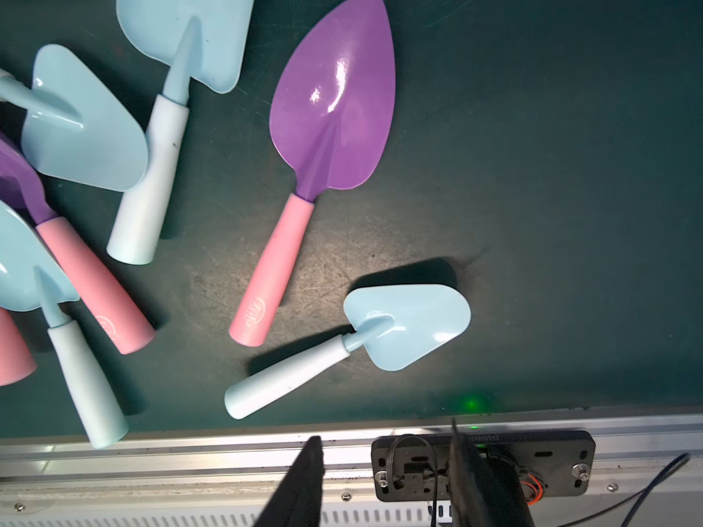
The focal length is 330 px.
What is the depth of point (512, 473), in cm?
30.8
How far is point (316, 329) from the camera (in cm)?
26.6
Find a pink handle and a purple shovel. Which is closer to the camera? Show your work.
Pink handle: pixel (255, 315), depth ≈ 22.5 cm
Purple shovel: pixel (333, 99), depth ≈ 20.0 cm
Depths: 20.0 < 22.5
Closer: purple shovel
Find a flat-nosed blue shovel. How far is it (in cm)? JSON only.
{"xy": [405, 319], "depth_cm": 24.4}
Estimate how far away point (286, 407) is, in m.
0.30
